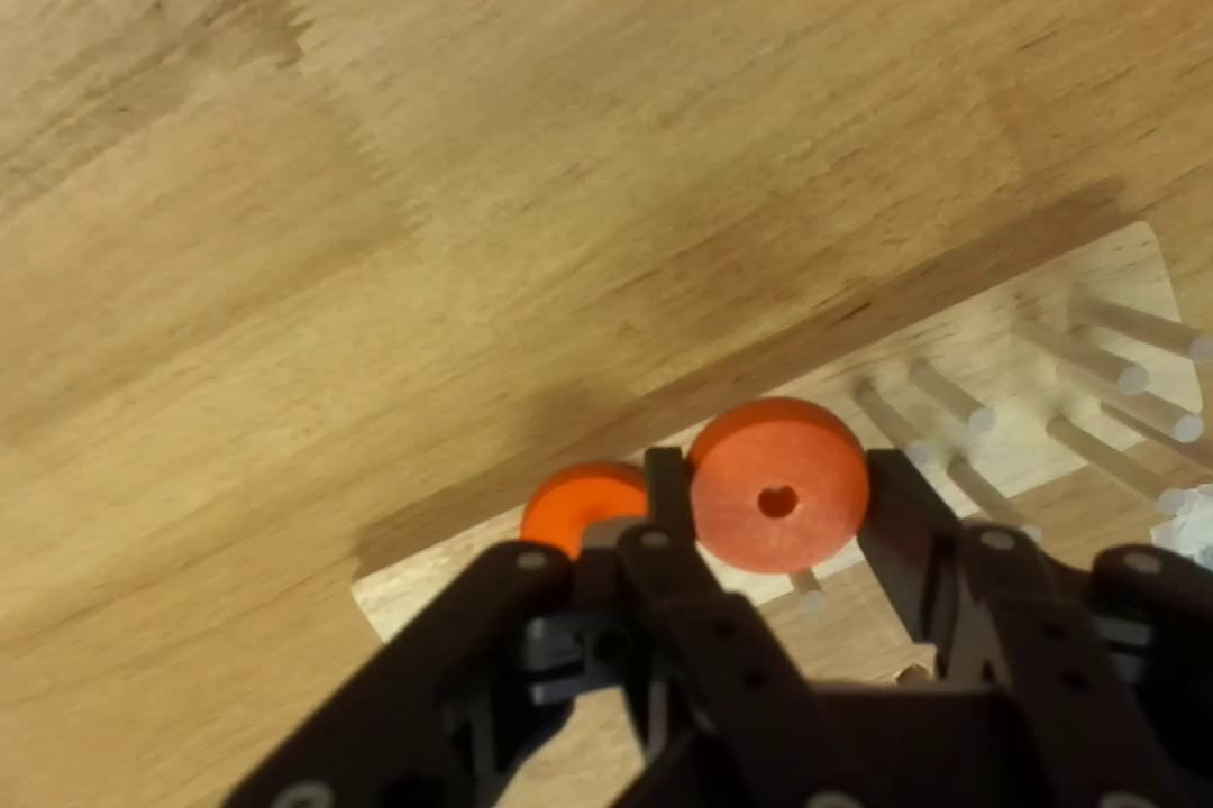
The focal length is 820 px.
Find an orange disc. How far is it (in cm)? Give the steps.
Location: (778, 458)
Endpoints: (777, 398), (782, 572)
Apparent size = sqrt((782 - 777)^2 + (572 - 398)^2) = 174 px
Real size: about 3.5 cm
Distance = focal length * real size / apparent size = 820 * 3.5 / 174 = 16.5 cm
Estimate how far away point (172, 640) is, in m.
0.230
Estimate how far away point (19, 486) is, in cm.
21.5
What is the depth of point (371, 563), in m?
0.218
